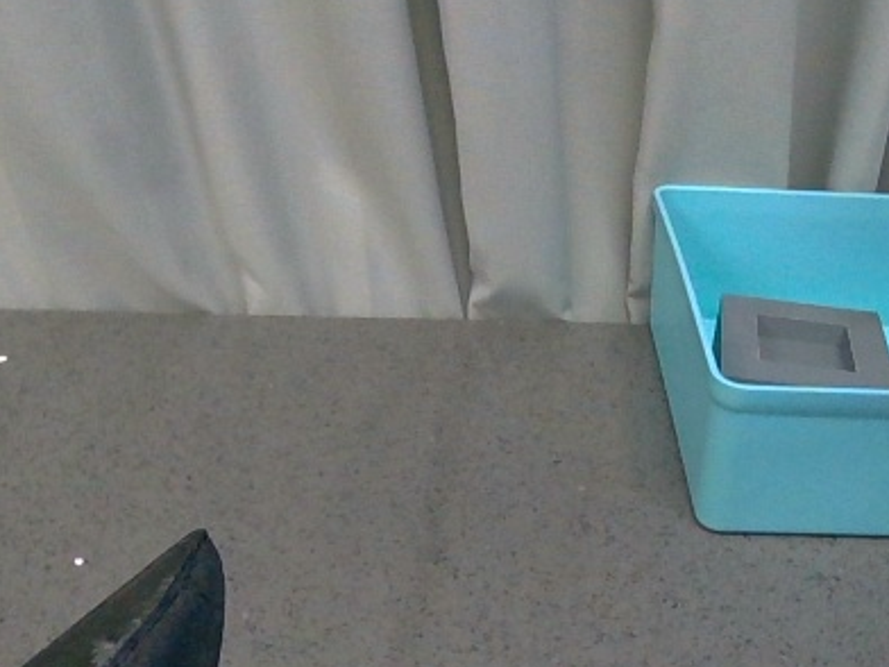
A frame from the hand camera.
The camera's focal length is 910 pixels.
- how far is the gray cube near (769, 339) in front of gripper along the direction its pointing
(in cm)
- 37.3 cm
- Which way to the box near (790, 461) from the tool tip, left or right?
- Right
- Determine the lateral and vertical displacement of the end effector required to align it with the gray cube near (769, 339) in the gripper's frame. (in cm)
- 13.9 cm right, then 16.4 cm down
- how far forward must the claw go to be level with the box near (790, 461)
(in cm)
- 29.0 cm
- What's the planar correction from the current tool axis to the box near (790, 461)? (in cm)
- 13.2 cm right, then 19.0 cm down
